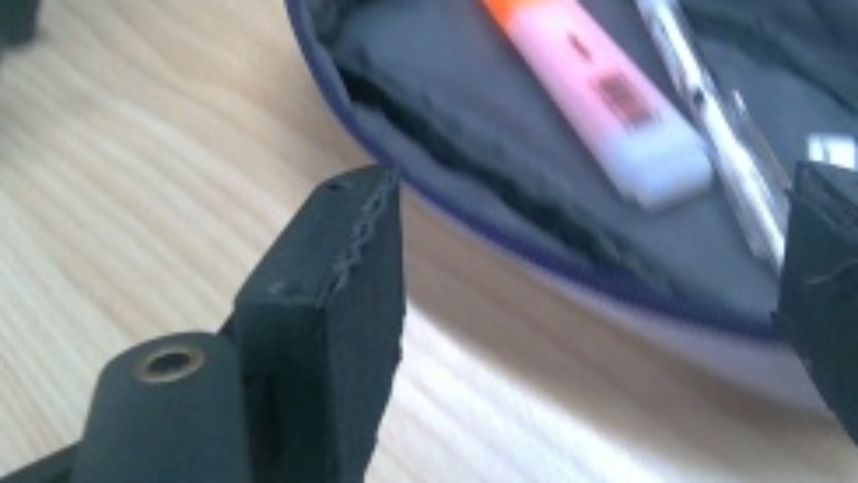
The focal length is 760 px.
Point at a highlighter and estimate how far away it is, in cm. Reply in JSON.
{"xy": [649, 148], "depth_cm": 19.3}
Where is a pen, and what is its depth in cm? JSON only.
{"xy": [751, 173], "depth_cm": 19.2}
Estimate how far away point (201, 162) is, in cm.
23.7
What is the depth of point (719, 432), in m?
0.162
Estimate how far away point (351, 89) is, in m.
0.226
